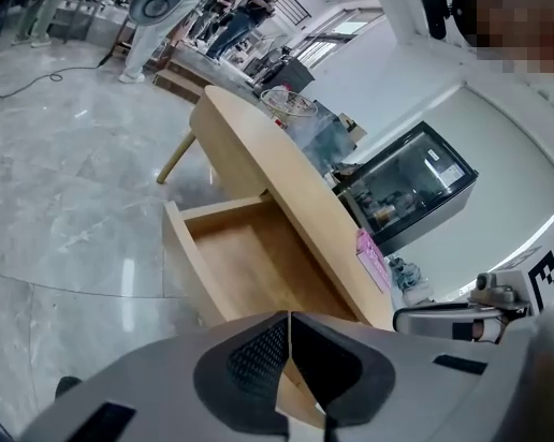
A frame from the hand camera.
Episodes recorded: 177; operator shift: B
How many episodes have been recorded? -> 177 episodes have been recorded.
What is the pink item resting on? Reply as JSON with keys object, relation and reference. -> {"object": "pink item", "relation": "on", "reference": "wooden table"}
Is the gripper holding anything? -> No, the gripper doesn't appear to be holding anything.
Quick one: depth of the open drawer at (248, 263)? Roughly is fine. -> 310mm
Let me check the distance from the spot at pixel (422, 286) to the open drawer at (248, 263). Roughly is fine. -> 1475mm
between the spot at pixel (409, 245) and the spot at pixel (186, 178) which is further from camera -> The spot at pixel (409, 245)
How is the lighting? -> Bright indoor lighting
